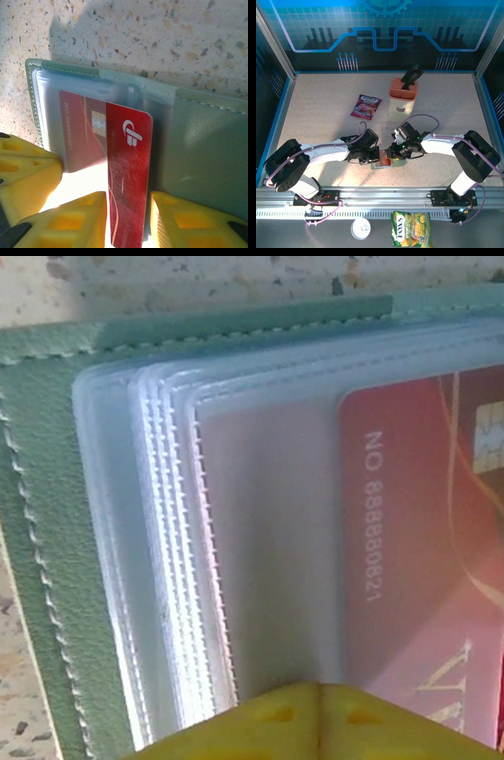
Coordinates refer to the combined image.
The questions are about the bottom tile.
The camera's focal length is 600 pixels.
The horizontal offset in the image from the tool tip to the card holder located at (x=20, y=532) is 0.035 m left.
